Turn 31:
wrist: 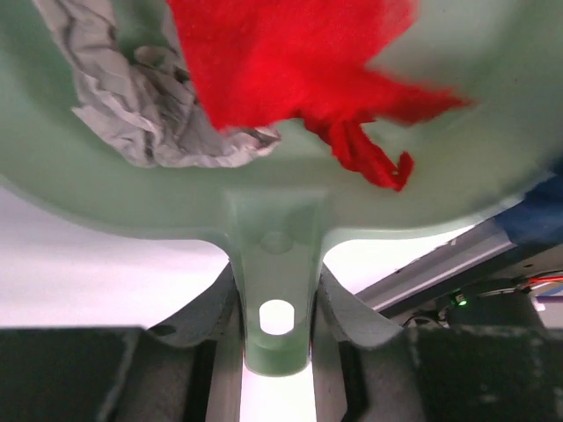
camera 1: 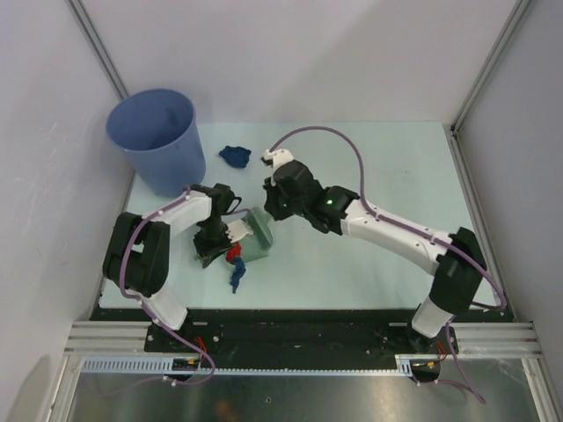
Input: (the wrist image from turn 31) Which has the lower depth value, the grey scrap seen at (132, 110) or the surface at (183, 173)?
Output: the grey scrap seen at (132, 110)
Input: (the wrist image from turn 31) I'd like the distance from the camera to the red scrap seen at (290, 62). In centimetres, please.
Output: about 8.2 centimetres
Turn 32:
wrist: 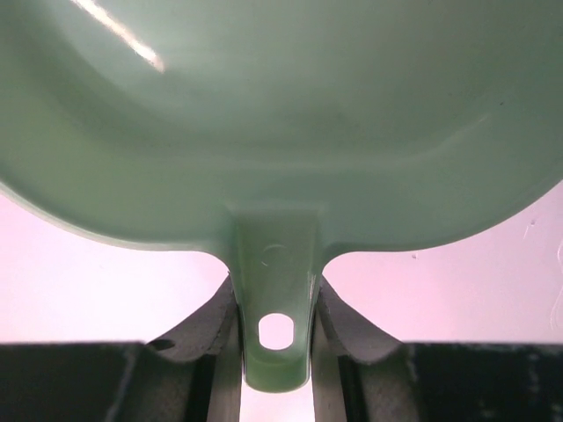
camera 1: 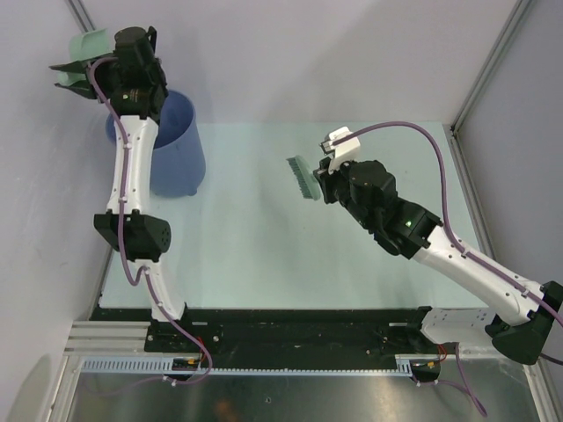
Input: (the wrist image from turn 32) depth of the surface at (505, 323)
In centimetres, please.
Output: about 31.8 centimetres
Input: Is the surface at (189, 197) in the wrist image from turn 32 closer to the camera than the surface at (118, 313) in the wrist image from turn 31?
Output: yes
